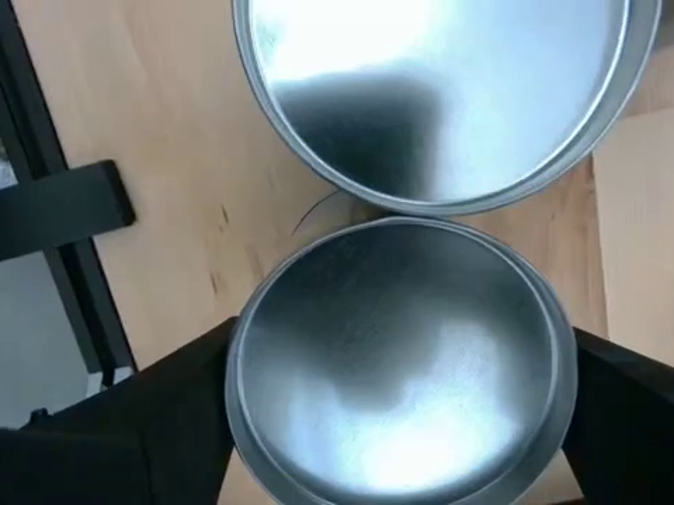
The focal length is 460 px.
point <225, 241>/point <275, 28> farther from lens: Point <225, 241>
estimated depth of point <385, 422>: 80 mm
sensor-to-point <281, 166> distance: 168 mm
